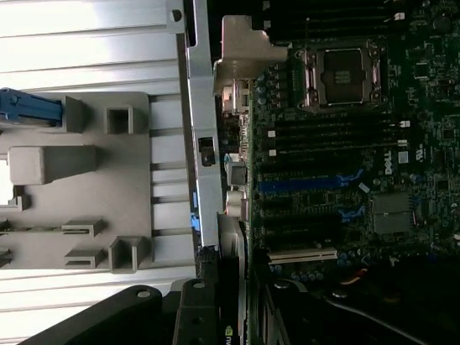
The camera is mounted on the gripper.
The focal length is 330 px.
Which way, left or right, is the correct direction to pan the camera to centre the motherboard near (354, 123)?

Right.

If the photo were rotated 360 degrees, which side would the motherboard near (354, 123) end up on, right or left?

Right.

